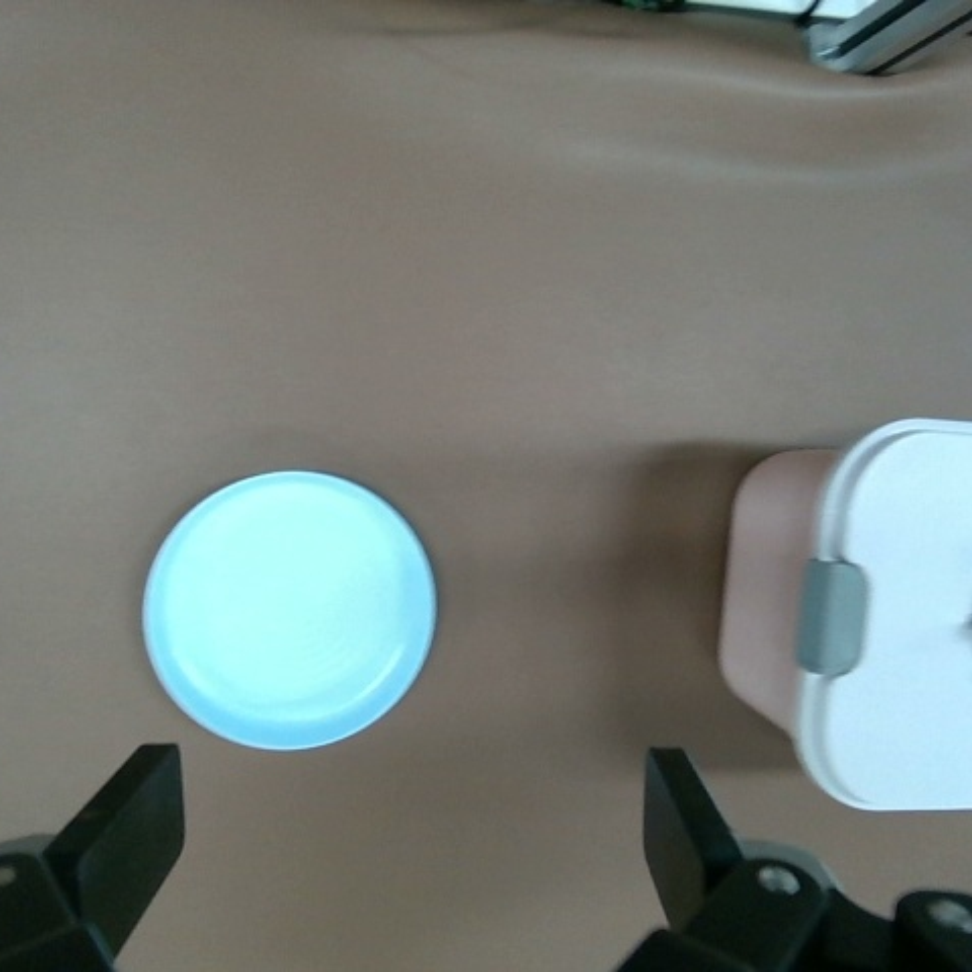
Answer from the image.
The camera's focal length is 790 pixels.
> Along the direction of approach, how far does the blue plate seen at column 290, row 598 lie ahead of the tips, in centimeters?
36.0
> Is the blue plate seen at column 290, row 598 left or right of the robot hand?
left
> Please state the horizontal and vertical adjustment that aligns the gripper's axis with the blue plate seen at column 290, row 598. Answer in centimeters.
left 10.5, down 3.9
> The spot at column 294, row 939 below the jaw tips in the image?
yes
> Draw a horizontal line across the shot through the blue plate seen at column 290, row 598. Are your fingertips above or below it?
below
